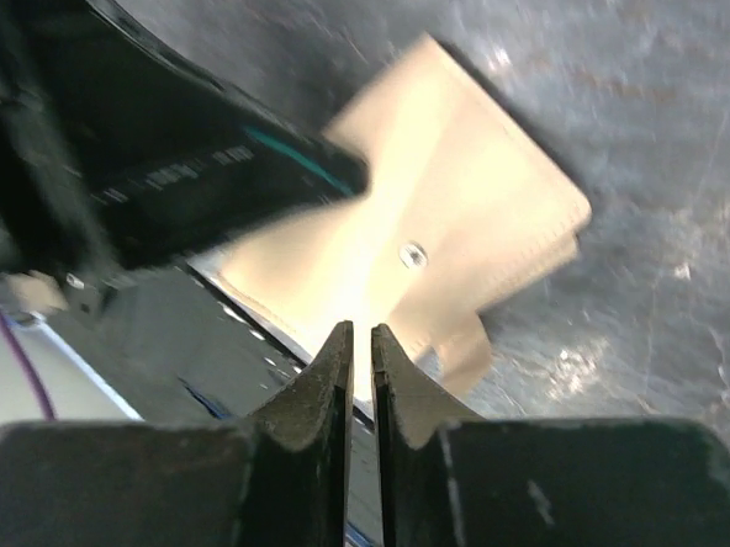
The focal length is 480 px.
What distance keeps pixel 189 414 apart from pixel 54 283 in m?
0.179

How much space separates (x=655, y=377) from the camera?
0.494 ft

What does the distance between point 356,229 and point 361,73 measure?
54mm

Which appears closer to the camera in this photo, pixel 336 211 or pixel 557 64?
pixel 557 64

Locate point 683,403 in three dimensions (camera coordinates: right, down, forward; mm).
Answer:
(100, 41, 148)

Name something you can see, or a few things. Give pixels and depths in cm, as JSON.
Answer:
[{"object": "holder", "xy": [469, 227], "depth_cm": 15.4}]

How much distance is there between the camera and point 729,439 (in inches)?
5.72

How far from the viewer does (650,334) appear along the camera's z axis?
0.148 metres

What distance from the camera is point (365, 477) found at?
0.732ft

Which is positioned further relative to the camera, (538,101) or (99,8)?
(538,101)

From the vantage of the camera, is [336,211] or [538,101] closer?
[538,101]

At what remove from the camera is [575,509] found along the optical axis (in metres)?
0.030

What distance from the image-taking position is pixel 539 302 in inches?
6.35

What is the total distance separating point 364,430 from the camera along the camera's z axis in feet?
0.707

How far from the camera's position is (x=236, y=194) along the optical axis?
14.3 centimetres

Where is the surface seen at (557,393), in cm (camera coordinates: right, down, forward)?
(6.8, 4.2, 16.7)

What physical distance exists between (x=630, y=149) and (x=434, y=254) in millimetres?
65

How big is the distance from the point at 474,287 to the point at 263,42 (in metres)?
0.121
